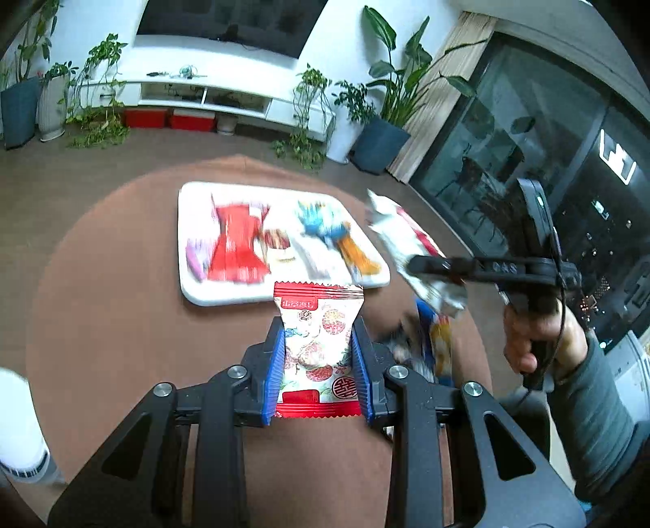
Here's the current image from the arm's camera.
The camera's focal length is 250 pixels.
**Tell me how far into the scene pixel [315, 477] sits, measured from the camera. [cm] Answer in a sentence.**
The distance between the lens and pixel [315, 477] is 16.7 cm.

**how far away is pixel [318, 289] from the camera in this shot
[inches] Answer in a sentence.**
The camera sees pixel [318, 289] at a depth of 4.9 in.

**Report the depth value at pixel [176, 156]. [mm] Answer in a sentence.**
The z-distance from the camera to pixel [176, 156] is 1215 mm.

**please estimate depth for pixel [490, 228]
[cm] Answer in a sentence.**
The z-distance from the camera to pixel [490, 228] is 207.7 cm.

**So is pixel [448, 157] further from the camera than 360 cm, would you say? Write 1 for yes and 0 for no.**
0

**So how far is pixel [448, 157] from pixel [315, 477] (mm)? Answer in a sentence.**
The distance of pixel [448, 157] from pixel [315, 477] is about 2800 mm.

